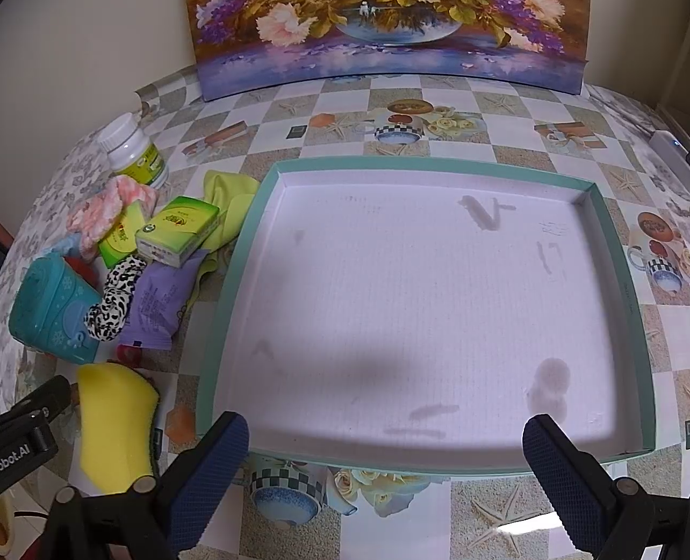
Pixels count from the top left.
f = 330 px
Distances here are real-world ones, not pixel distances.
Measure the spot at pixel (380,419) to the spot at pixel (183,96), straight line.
roughly 0.613 m
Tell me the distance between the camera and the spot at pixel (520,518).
roughly 0.139 m
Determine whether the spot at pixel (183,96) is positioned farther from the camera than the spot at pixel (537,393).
yes
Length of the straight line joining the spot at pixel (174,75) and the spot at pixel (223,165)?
roughly 0.322 m
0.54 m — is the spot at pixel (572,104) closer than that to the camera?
yes
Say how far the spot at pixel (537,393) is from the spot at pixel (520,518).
roughly 0.083 m
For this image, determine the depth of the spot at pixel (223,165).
roughly 0.346 m
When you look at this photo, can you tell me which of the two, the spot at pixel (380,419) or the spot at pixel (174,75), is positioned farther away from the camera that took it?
the spot at pixel (174,75)
